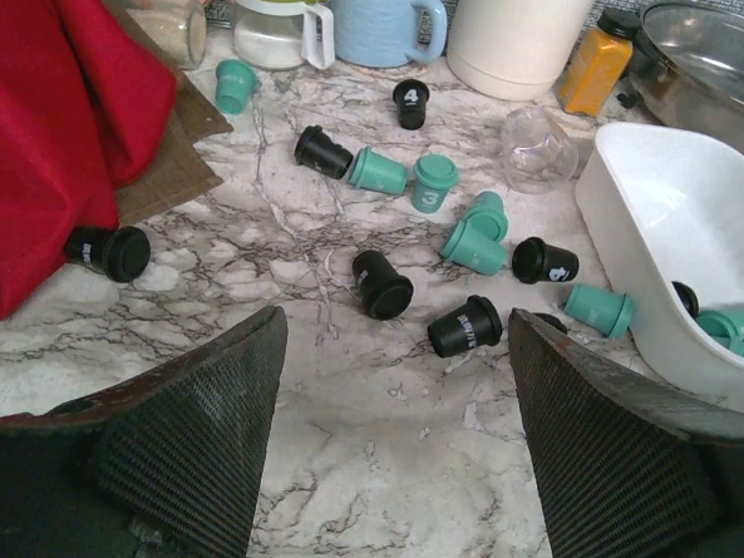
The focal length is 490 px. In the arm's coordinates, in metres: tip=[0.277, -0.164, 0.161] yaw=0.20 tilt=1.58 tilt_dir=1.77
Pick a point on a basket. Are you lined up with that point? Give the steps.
Basket: at (678, 208)
Spot straight below the gripper: (330, 473)
Gap right in the image ≈ 0.320 m
Gap up in the image ≈ 0.265 m
Image right, in the arm's axes = (cos(yaw), sin(yaw)) = (cos(0.20), sin(0.20)) = (0.980, 0.199)
Image up, in the arm's axes = (-sin(yaw), cos(yaw)) = (-0.199, 0.980)
Move = gap right × image right + gap up × image up = 0.320 × (0.980, 0.199) + 0.265 × (-0.199, 0.980) = (0.261, 0.323) m
New position = tip + move = (0.277, -0.164) + (0.261, 0.323) = (0.538, 0.159) m
Length of the move = √(0.261² + 0.323²) = 0.415 m
Lined up (within 0.02 m)? 0.415 ≥ 0.02, so no
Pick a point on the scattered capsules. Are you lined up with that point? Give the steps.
Scattered capsules: at (466, 326)
Spot straight below the gripper: (330, 473)
Gap right in the image ≈ 0.077 m
Gap up in the image ≈ 0.086 m
Image right, in the arm's axes = (cos(yaw), sin(yaw)) = (cos(0.20), sin(0.20)) = (0.980, 0.199)
Image up, in the arm's axes = (-sin(yaw), cos(yaw)) = (-0.199, 0.980)
Move = gap right × image right + gap up × image up = 0.077 × (0.980, 0.199) + 0.086 × (-0.199, 0.980) = (0.058, 0.100) m
New position = tip + move = (0.277, -0.164) + (0.058, 0.100) = (0.335, -0.064) m
Length of the move = √(0.058² + 0.100²) = 0.116 m
Lined up (within 0.02 m)? 0.116 ≥ 0.02, so no
